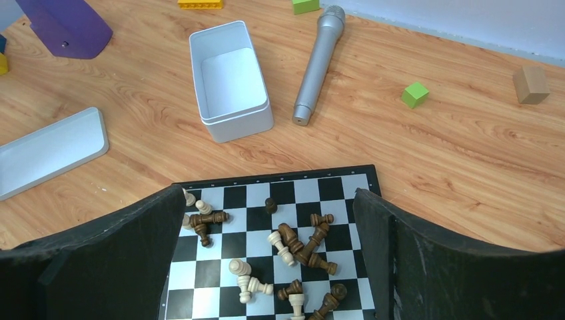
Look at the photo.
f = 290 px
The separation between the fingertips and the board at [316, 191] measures 0.233 meters.
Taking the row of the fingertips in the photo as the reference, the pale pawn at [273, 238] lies below it.
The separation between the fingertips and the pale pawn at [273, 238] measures 0.205 meters.
